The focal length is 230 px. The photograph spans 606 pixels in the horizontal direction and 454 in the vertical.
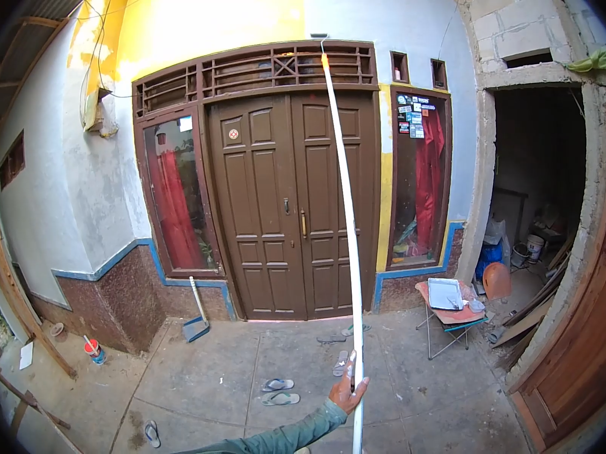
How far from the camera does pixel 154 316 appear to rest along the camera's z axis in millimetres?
1806

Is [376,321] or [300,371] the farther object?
[376,321]

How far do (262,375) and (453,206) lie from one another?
6.518 ft

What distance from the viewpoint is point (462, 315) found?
1.237m

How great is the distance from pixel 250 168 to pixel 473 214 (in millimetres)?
1803

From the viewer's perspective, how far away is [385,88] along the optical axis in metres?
1.312

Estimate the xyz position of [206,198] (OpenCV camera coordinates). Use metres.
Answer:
(-0.712, -0.210, 1.622)

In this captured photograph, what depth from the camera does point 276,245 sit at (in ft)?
6.011

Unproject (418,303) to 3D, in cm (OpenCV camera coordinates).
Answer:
(111.5, 74.1, 197.5)

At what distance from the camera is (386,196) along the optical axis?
63.07 inches

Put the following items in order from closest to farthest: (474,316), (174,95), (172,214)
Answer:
1. (474,316)
2. (174,95)
3. (172,214)

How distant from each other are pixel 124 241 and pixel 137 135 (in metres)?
0.876

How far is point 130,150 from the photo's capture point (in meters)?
1.419

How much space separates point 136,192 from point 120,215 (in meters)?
0.244

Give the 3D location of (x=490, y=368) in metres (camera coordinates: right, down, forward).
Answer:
(1.406, 1.071, 1.080)

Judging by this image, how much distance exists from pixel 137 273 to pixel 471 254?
9.695 ft

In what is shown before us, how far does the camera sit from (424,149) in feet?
5.004

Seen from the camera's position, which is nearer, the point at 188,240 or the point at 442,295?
the point at 442,295

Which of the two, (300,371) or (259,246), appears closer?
(300,371)

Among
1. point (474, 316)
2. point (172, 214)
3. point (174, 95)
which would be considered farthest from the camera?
point (172, 214)

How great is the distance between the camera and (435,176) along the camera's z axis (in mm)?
1605

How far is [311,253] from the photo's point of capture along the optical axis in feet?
6.078

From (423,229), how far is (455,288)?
57.7cm
